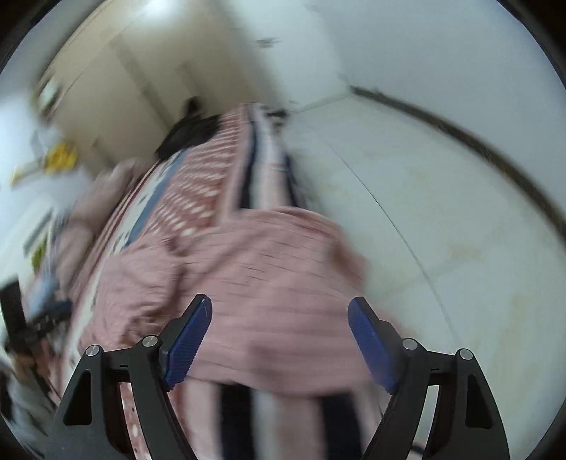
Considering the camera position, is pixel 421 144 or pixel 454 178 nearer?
pixel 454 178

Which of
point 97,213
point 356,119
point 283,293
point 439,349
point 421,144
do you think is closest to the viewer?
point 283,293

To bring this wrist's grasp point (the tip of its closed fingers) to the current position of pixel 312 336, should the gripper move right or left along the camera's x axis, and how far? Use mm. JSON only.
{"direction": "right", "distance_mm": 25}

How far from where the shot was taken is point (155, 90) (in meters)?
1.402

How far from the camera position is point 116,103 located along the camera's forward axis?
53.21 inches

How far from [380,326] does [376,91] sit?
2348 mm

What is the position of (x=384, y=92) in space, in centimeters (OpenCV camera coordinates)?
(99.4, -139.0, 150.0)

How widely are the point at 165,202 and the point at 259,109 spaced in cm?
61.6

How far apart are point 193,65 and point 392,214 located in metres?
1.937

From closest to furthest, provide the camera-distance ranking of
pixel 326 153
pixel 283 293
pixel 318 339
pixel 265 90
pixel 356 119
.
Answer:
1. pixel 318 339
2. pixel 283 293
3. pixel 326 153
4. pixel 356 119
5. pixel 265 90

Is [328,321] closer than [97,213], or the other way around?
[328,321]

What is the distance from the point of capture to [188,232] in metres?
0.325

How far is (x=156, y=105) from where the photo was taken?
1.509 m

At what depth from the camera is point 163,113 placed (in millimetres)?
1587

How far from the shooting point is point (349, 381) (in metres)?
0.131

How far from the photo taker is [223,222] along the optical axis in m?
0.300

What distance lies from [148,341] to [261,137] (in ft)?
1.852

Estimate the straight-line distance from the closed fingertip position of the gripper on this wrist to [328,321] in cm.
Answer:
5.9

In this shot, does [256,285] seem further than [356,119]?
No

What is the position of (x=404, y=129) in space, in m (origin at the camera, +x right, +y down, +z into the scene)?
(0.888, -0.787, 1.196)

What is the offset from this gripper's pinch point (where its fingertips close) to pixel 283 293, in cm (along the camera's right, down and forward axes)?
(0.4, 0.7, 4.9)

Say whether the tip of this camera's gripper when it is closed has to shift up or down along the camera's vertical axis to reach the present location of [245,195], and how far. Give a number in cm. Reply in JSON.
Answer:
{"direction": "up", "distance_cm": 10.8}

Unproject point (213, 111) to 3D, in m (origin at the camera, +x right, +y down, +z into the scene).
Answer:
(-0.591, -1.187, 1.688)

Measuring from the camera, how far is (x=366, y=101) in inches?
69.93

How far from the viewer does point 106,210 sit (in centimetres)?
92.1

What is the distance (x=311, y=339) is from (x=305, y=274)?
0.061 m

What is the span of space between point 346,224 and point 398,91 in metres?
1.421
